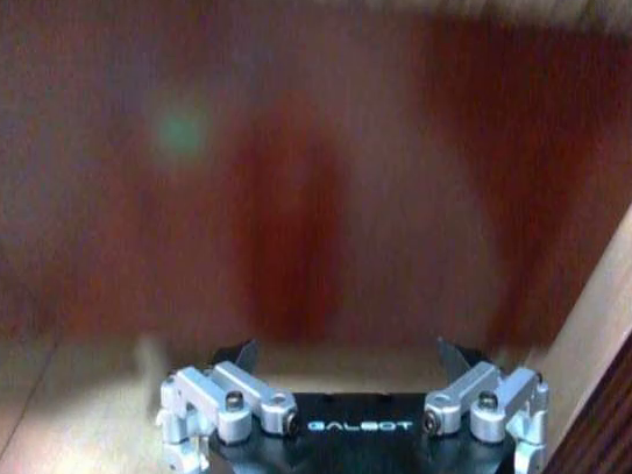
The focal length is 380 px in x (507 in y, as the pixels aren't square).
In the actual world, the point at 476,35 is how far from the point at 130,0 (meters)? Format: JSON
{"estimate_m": 0.311}
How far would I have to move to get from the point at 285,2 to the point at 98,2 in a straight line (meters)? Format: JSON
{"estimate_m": 0.160}
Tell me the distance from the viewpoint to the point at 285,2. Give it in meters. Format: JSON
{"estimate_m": 0.331}
